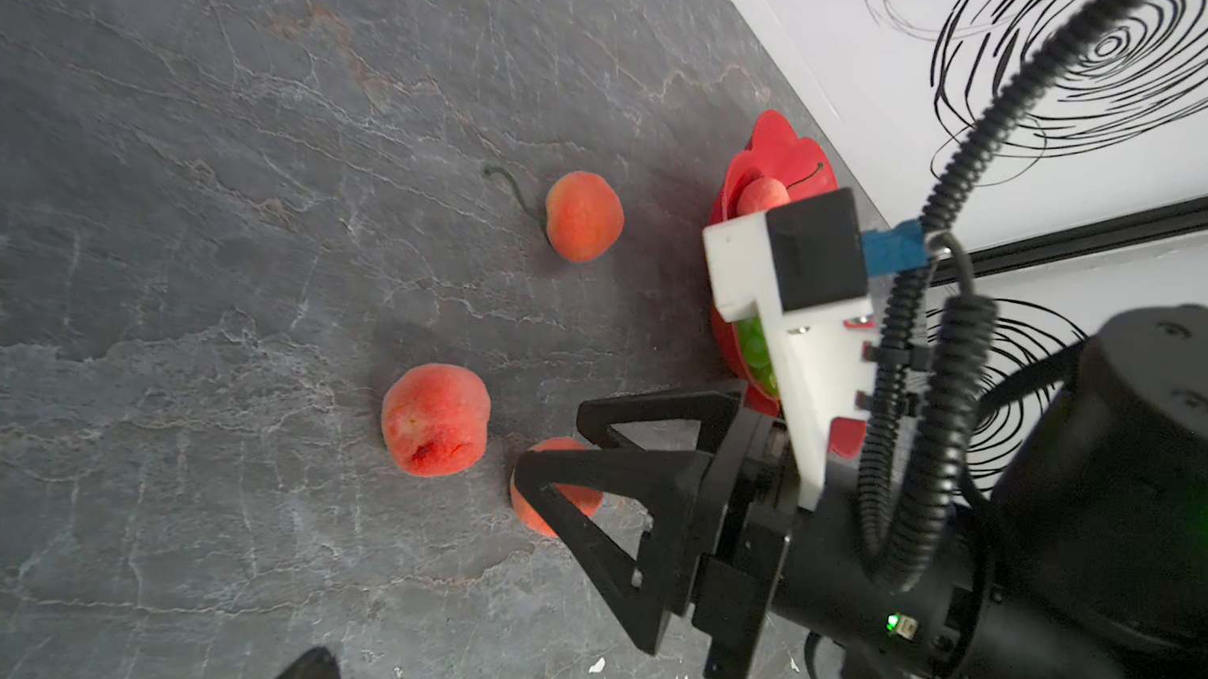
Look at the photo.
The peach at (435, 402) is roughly 39 millimeters across.
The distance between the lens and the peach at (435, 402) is 199 millimeters.
